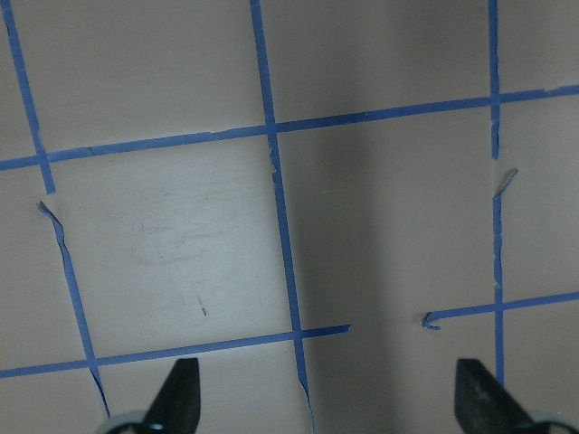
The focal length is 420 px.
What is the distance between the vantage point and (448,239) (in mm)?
479

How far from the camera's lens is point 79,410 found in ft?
1.644

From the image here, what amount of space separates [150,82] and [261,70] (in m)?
0.114

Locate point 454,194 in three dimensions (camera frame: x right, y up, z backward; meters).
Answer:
(0.181, 0.027, -0.468)

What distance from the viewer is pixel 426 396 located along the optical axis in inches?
20.49

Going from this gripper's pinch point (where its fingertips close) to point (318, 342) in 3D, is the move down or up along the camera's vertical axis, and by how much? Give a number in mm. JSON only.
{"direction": "down", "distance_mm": 89}

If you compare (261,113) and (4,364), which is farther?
(4,364)

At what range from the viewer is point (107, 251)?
462 mm

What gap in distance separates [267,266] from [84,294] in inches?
8.17

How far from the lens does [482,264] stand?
0.487 metres

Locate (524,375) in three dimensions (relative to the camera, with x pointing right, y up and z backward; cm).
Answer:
(28.9, -19.6, -52.1)

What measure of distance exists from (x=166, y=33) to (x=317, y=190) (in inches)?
8.70

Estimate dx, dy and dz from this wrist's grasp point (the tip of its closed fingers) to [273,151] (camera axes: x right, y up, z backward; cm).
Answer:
(-3.2, 12.9, -28.8)

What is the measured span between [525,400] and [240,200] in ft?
1.436

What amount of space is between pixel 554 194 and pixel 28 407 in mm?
661

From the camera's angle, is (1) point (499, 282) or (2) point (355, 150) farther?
(1) point (499, 282)

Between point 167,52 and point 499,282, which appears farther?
point 499,282

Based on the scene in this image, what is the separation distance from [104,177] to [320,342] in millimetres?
305

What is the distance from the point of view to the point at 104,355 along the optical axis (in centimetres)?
48.8

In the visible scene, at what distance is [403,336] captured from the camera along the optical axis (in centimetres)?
50.2

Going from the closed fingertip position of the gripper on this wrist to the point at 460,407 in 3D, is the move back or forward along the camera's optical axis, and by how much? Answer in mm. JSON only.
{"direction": "back", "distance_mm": 20}

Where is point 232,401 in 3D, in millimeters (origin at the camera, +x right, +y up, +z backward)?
(-72, -222, -509)

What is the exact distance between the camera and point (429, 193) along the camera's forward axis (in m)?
0.466

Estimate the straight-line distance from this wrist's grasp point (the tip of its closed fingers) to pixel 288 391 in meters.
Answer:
0.382

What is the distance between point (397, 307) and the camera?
0.494 meters
